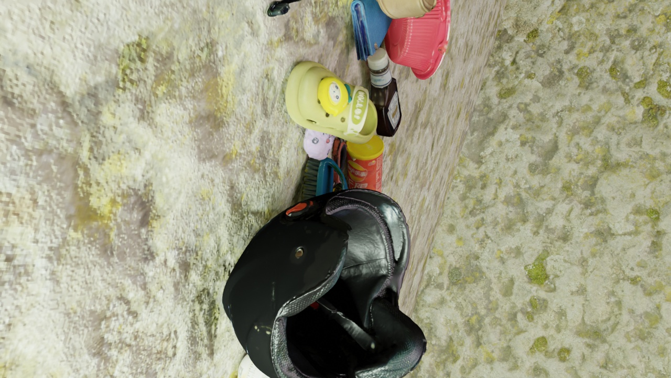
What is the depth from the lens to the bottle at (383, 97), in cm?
91.8
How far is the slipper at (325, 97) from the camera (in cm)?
67.6
